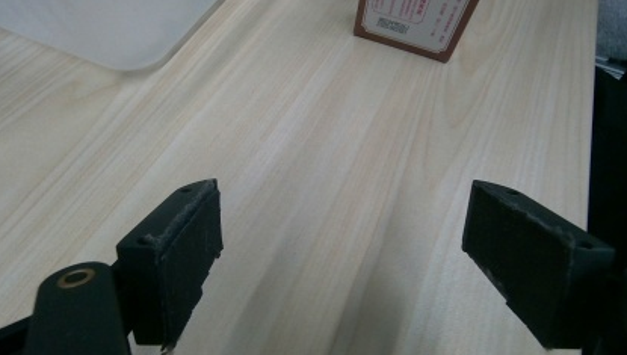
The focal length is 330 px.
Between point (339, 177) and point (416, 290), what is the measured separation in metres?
0.06

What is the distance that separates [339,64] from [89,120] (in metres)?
0.13

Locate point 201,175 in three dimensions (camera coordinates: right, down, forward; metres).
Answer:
(-0.051, -0.001, 0.151)

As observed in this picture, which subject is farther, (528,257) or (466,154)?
(466,154)

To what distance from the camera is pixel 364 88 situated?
181 mm

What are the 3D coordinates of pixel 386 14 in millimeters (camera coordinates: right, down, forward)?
(41, -92, 185)

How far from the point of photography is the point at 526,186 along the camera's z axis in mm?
155

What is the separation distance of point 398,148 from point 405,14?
0.260 feet

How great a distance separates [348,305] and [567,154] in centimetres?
13.6

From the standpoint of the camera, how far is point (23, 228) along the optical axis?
13.5 cm

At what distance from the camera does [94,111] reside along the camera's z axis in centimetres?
16.6

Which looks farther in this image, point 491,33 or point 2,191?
point 491,33

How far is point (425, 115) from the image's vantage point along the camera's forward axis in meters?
0.17

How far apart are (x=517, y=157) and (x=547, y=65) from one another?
0.253 feet

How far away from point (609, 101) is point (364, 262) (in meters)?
0.29

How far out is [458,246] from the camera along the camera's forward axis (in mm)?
140

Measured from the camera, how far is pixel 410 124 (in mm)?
170

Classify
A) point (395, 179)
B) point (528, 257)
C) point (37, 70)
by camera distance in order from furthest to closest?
point (37, 70) > point (395, 179) > point (528, 257)

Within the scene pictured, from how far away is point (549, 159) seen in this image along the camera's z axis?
163mm

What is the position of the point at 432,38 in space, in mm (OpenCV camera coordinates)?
(68, -79, 185)

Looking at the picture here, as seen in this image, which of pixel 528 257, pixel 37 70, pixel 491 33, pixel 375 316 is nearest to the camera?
pixel 528 257

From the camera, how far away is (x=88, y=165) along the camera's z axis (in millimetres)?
151

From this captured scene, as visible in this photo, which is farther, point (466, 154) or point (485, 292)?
point (466, 154)
